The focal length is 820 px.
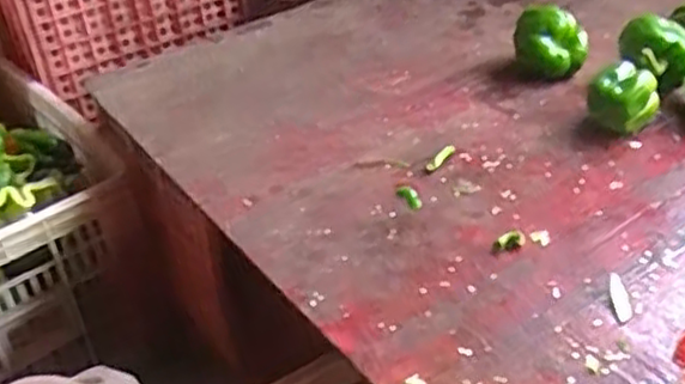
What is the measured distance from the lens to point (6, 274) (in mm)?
967

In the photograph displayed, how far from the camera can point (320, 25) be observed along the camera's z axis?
3.719ft

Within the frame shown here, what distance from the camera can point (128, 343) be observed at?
1.02 metres

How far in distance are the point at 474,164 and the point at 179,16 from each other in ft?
2.13

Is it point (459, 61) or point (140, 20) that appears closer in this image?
point (459, 61)

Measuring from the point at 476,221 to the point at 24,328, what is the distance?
0.57 m

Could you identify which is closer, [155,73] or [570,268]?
[570,268]

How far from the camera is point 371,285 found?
71.0 cm

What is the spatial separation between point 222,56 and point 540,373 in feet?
2.17

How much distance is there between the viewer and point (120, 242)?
1.00 m

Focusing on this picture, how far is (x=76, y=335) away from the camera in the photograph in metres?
1.02

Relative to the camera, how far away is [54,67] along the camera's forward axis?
4.120 ft

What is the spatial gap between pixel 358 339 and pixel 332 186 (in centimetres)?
20.7

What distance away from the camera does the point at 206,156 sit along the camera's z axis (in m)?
0.90

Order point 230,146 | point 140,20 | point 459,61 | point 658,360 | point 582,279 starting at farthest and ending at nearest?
point 140,20
point 459,61
point 230,146
point 582,279
point 658,360

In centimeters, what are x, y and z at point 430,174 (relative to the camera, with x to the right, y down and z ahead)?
(9.0, -1.8, 83.6)

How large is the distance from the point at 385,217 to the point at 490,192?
0.364ft

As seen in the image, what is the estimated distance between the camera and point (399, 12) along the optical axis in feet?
3.81

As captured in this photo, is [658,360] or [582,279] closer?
[658,360]

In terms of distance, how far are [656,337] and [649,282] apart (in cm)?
6.1

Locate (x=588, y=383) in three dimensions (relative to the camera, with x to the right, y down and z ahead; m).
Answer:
(0.182, 0.141, 0.604)

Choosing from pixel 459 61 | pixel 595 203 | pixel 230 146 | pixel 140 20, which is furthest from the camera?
pixel 140 20

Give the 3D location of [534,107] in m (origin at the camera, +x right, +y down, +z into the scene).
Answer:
(0.218, -0.096, 0.920)
